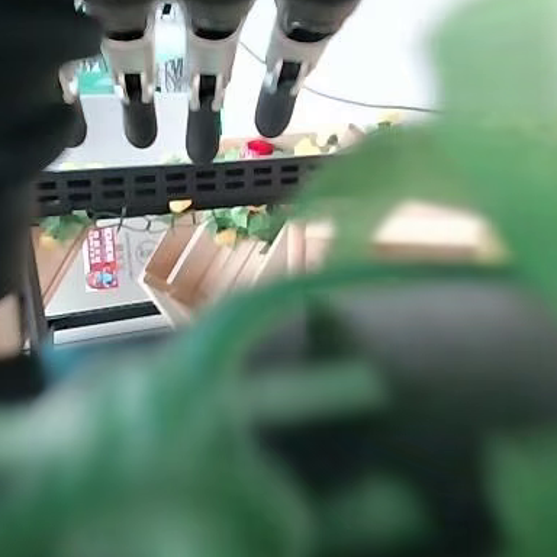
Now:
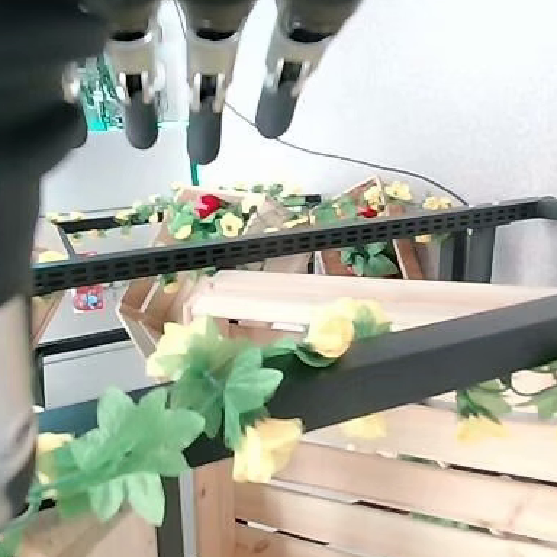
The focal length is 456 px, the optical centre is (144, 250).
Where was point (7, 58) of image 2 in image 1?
on the gripper
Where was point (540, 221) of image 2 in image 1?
out of view
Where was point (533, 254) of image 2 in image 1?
out of view
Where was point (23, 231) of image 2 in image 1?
on the gripper
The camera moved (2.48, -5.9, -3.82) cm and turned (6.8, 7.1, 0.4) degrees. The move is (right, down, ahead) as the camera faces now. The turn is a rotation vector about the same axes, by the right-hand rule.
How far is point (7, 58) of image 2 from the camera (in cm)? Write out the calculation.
Same point in image 1: it moves with the camera, so can't triangulate
Depth by eye ≈ 5.1 cm
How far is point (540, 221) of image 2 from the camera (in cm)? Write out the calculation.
Same point in image 1: out of view, so can't triangulate
Depth by eye ≈ 82.3 cm
